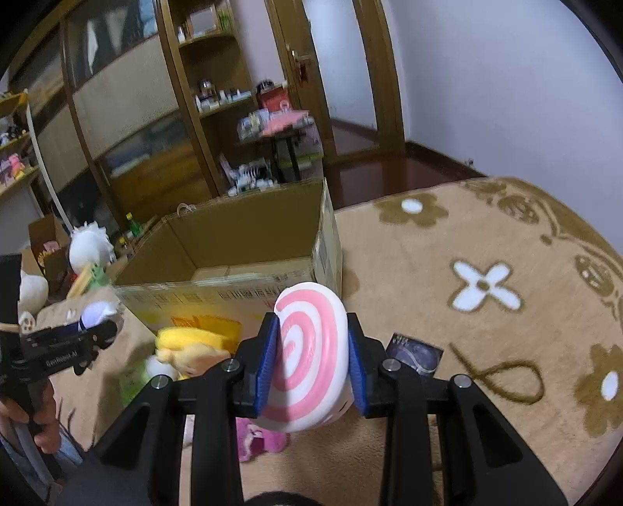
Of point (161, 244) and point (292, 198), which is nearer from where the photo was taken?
point (292, 198)

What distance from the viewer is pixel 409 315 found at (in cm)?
21.7

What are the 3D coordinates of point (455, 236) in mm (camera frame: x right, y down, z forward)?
(193, -29, 279)

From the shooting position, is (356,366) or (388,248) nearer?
(356,366)

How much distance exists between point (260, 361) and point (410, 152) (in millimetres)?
2212

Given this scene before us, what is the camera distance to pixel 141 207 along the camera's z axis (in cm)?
119.2

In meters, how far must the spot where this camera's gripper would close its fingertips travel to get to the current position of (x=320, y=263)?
0.047

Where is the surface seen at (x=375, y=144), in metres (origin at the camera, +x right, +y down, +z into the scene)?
(0.554, -0.973, 1.841)

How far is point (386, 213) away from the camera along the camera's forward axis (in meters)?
0.350

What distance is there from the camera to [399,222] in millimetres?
329

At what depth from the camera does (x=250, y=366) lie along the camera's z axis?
2.94 inches

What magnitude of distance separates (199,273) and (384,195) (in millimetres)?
1249

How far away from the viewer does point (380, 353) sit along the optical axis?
82 mm

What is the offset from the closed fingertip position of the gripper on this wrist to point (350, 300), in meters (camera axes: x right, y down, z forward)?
(0.041, 0.008, 0.124)

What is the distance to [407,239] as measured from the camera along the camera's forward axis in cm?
29.8

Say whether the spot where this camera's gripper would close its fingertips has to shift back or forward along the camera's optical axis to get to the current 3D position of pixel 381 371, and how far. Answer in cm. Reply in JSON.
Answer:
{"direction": "back", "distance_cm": 5.9}

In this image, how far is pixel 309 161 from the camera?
1394 millimetres

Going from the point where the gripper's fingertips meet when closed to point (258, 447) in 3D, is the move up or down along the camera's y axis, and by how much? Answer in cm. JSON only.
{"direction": "down", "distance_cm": 11.0}

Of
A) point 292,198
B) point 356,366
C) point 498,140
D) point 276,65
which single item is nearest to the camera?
point 356,366

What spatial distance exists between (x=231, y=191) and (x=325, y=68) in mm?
1185

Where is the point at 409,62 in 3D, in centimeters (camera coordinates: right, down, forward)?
(76.0, -151.0, 126.9)

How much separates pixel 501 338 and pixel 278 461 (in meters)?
0.223

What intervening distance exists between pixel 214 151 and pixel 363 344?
131.0 centimetres

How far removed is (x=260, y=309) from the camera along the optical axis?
0.561 ft

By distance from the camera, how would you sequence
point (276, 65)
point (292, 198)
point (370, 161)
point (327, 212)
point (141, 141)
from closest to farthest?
1. point (327, 212)
2. point (292, 198)
3. point (141, 141)
4. point (276, 65)
5. point (370, 161)

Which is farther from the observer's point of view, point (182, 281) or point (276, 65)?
point (276, 65)

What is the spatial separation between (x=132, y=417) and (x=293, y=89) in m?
1.845
